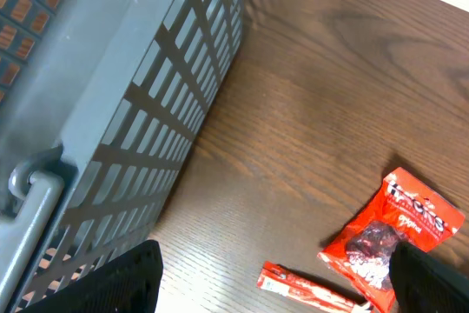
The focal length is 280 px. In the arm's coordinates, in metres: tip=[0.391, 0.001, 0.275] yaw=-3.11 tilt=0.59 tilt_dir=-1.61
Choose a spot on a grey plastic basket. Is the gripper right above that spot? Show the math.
Grey plastic basket: pixel (134, 56)
Spot straight below the gripper: (262, 210)
Offset right in the picture ≈ -0.060 m
Offset up in the picture ≈ 0.080 m
Picture right, in the arm's axes = (cos(yaw), sin(yaw)) = (cos(-3.11), sin(-3.11)) = (-1.000, -0.032)
Picture up, in the arm's axes = (-sin(yaw), cos(yaw)) = (0.032, -1.000)
Move = offset right × picture right + offset up × picture up = -0.060 × (-1.000, -0.032) + 0.080 × (0.032, -1.000) = (0.063, -0.078) m
New position = tip + move = (0.391, 0.001) + (0.063, -0.078) = (0.454, -0.077) m
Length of the move = √(0.063² + (-0.078)²) = 0.100 m
Lined up (within 0.02 m)? 0.100 ≥ 0.02, so no
